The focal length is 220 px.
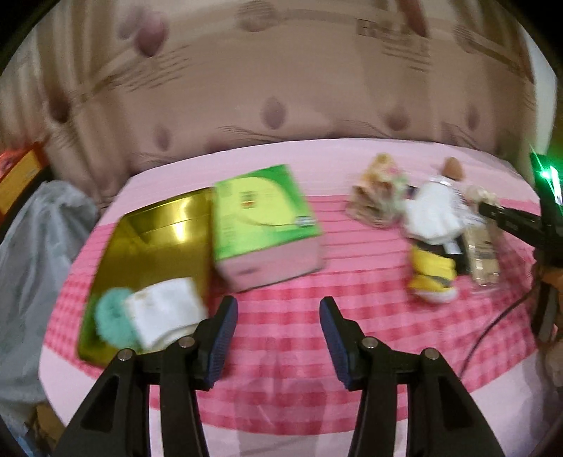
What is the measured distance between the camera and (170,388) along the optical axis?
50 mm

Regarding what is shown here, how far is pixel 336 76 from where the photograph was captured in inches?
12.97

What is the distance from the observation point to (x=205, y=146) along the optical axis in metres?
0.47

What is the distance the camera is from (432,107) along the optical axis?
319 millimetres

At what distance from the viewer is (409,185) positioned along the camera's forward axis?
0.29 meters

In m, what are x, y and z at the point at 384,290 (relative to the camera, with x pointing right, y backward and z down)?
(0.109, -0.198, 0.050)

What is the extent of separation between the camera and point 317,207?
29.3 cm

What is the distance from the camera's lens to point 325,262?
231 millimetres

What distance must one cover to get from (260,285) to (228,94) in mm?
399

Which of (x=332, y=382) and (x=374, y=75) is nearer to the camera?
(x=332, y=382)

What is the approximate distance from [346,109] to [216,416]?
53.7 cm

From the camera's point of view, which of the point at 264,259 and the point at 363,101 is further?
the point at 363,101

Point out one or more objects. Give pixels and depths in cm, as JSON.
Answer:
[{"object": "gold tin", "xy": [158, 239], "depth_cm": 29.5}]

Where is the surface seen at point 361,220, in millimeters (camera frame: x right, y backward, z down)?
(108, -265, -27)

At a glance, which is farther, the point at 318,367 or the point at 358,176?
the point at 358,176

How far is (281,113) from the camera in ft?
1.32

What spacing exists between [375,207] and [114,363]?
0.893 ft

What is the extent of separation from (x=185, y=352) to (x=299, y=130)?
1.534ft
